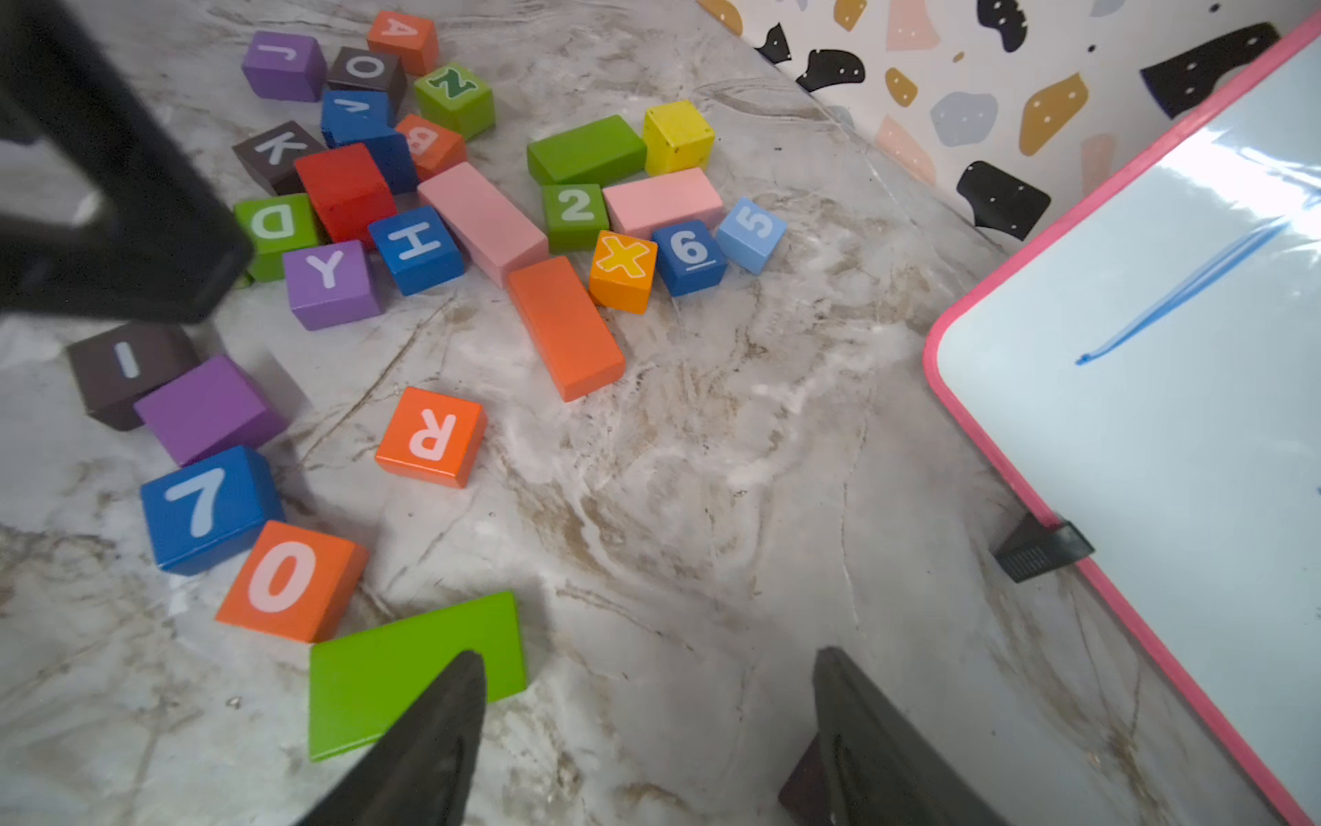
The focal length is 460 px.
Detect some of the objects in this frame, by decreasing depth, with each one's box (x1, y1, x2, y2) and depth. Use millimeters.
orange block: [367, 11, 439, 76]; 265 mm
green cube: [527, 115, 647, 187]; 250 mm
blue block: [716, 198, 787, 275]; 243 mm
green cube: [415, 63, 496, 140]; 243 mm
pink rectangular block: [603, 168, 723, 240]; 237 mm
blue block: [652, 220, 727, 297]; 229 mm
green cube: [542, 184, 610, 255]; 228 mm
pink rectangular block: [418, 162, 550, 288]; 217 mm
blue block: [369, 206, 466, 295]; 205 mm
orange block: [506, 256, 626, 402]; 198 mm
orange block: [376, 387, 487, 488]; 171 mm
dark brown block: [66, 322, 200, 431]; 163 mm
purple block: [133, 355, 287, 467]; 163 mm
blue block: [140, 446, 285, 575]; 149 mm
orange block: [215, 520, 368, 643]; 146 mm
green rectangular block: [308, 592, 527, 761]; 138 mm

